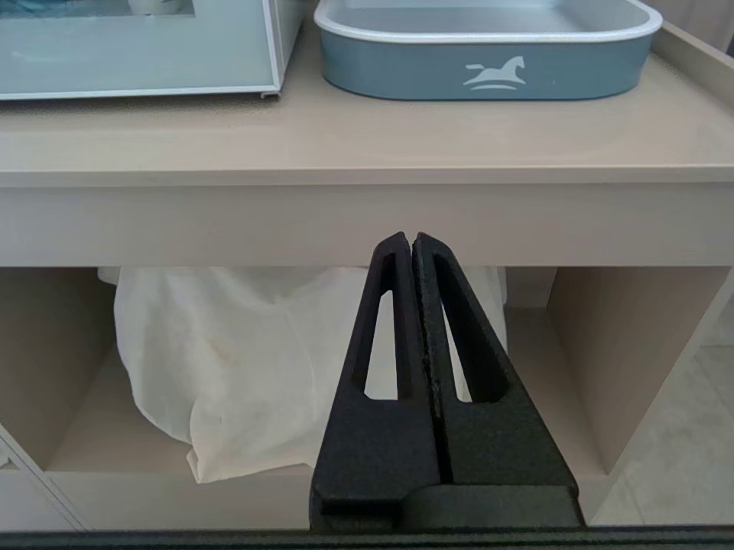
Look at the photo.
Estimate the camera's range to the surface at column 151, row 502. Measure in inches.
30.2 inches, roughly.
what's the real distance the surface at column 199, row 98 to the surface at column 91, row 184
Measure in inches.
I get 5.8 inches.
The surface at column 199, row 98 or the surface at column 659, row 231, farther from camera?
Probably the surface at column 199, row 98.
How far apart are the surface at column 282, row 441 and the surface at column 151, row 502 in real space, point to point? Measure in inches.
It comes to 10.3 inches.
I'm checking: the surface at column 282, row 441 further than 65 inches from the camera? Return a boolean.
False
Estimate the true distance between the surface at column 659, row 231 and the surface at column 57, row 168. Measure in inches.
It's about 19.3 inches.
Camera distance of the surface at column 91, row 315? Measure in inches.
Approximately 32.8 inches.
